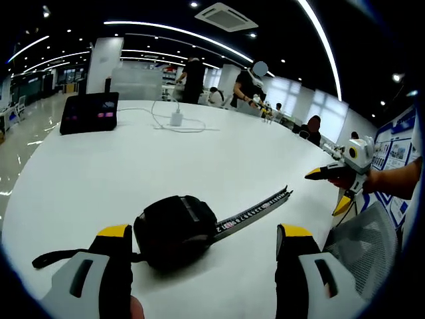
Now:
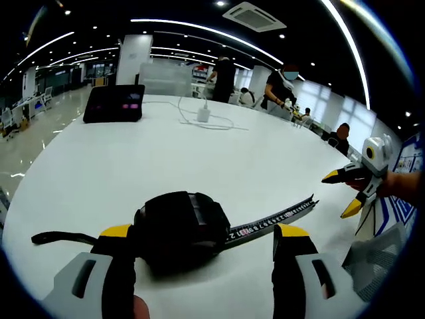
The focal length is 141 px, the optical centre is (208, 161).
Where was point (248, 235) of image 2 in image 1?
[232, 227]
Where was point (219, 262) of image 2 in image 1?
[211, 254]
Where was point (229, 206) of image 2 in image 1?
[211, 204]
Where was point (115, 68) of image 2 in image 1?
[85, 73]
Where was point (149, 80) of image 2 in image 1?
[121, 85]
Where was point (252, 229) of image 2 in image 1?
[235, 222]
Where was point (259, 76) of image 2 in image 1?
[228, 74]
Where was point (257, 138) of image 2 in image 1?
[229, 138]
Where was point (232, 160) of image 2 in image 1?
[207, 161]
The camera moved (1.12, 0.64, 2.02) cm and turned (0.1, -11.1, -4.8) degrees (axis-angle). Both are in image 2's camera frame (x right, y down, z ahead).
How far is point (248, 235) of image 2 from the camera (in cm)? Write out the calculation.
In image 1: (232, 227)
Lens distortion: too large to triangulate
Estimated depth ≈ 16.6 cm
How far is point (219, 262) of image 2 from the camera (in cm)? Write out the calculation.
In image 1: (211, 254)
Lens distortion: too large to triangulate
Estimated depth ≈ 13.8 cm
